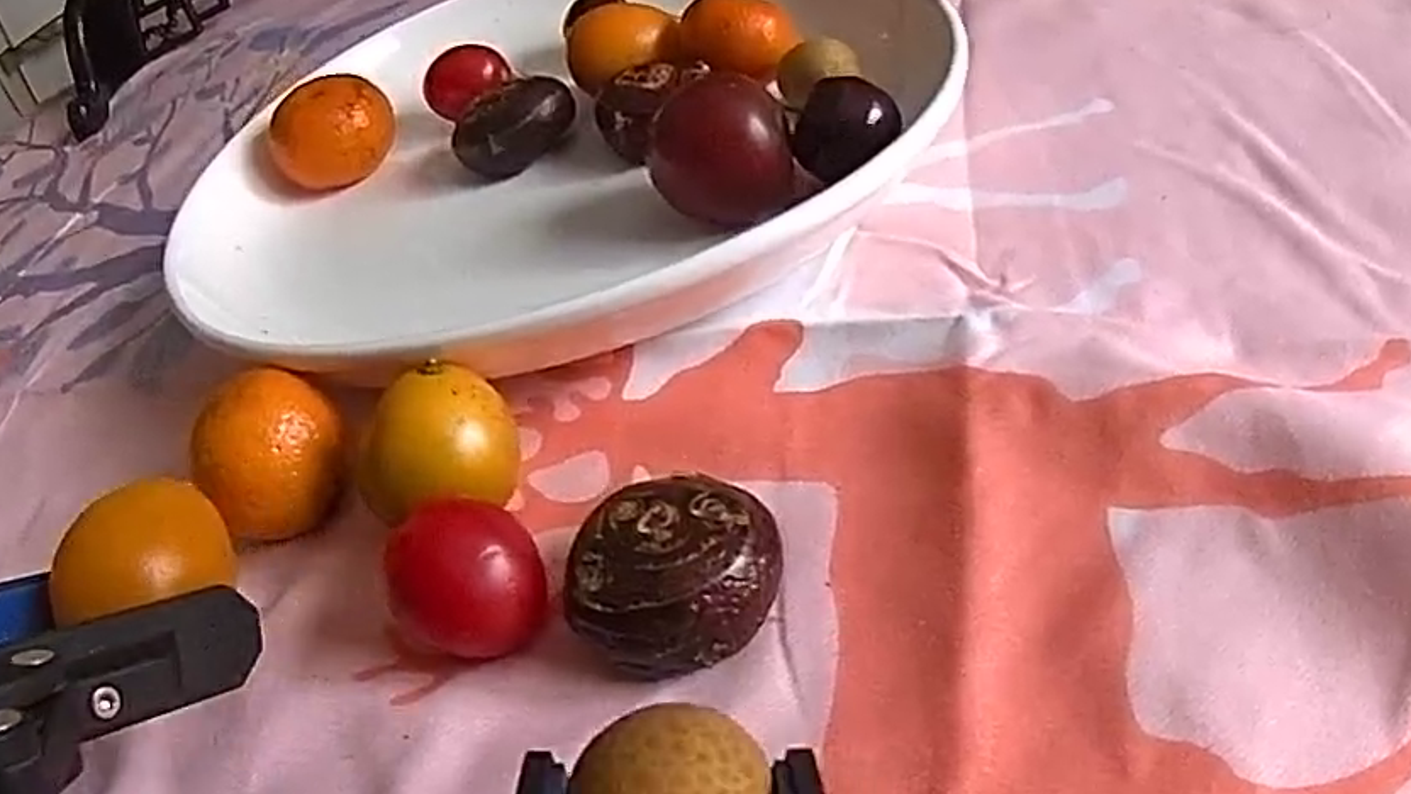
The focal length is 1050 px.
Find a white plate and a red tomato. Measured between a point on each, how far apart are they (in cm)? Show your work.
White plate: pixel (543, 267), depth ≈ 28.4 cm
Red tomato: pixel (468, 587), depth ≈ 19.3 cm
Gap in the image plane ≈ 8.3 cm
Depth gap = 28.4 - 19.3 = 9.1 cm
Total distance = √(gap in the image plane² + depth gap²) = √(8.3² + 9.1²) = 12.3 cm
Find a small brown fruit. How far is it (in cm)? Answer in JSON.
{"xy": [675, 788], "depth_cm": 11.0}
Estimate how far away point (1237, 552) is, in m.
0.173
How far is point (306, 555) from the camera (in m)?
0.237
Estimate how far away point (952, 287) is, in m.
0.243
